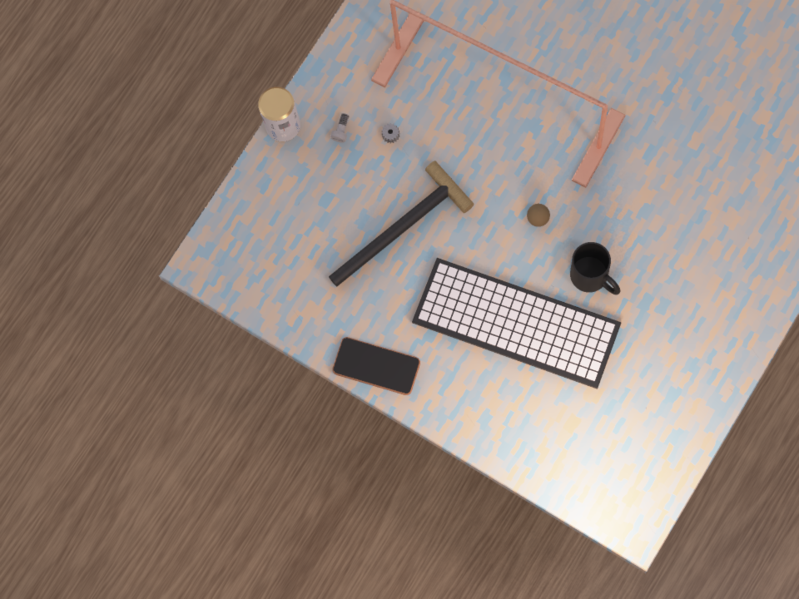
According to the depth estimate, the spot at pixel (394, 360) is 3.38 m from the camera.
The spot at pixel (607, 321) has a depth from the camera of 3.38 m.
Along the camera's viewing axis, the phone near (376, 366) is 3.38 m out.
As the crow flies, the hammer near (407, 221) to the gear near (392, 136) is 0.17 m.
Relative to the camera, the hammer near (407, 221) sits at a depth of 3.43 m.
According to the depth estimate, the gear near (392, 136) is 3.48 m from the camera.
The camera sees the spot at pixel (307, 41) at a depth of 4.44 m.
